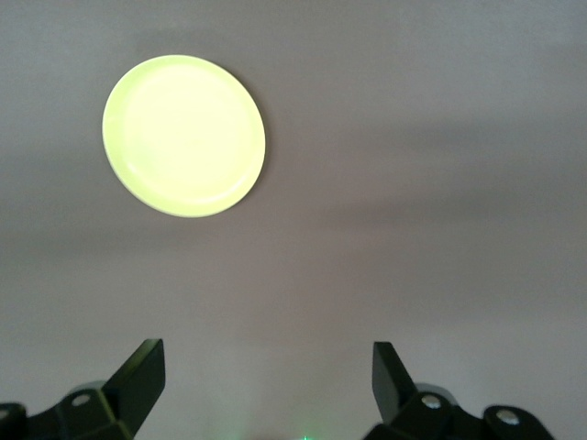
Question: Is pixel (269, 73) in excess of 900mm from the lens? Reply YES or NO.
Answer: NO

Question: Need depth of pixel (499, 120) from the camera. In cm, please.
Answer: 43cm

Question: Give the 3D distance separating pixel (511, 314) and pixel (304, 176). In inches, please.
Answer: 16in

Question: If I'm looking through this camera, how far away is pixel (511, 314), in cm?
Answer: 55cm

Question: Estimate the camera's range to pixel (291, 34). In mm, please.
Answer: 387mm

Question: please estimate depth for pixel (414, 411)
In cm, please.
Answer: 10cm

